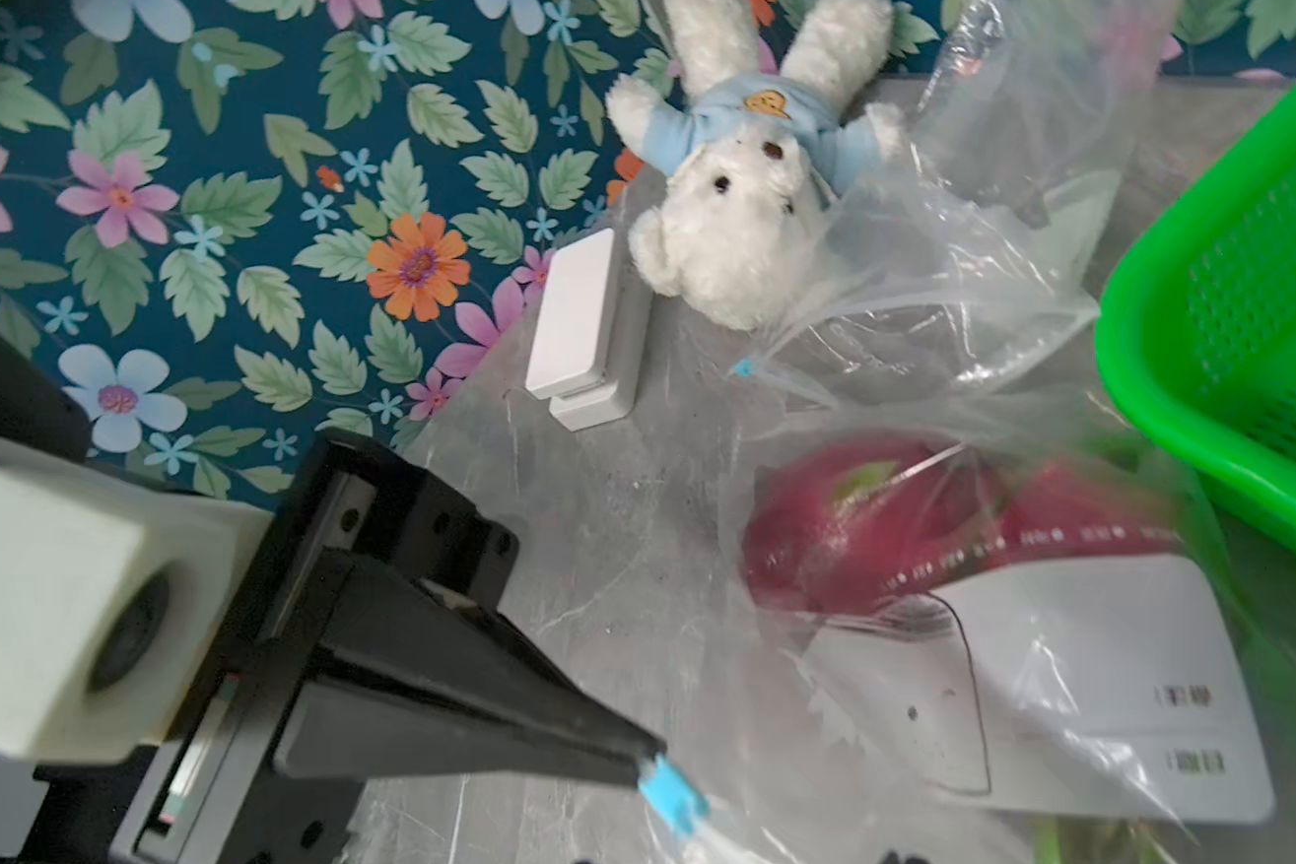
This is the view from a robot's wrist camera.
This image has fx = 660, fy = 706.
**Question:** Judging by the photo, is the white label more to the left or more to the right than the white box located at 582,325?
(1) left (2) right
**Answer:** (2)

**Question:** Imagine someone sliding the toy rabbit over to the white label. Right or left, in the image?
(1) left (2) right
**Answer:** (2)

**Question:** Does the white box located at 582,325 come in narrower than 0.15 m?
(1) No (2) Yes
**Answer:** (2)

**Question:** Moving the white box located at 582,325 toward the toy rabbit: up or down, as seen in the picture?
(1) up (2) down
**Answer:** (1)

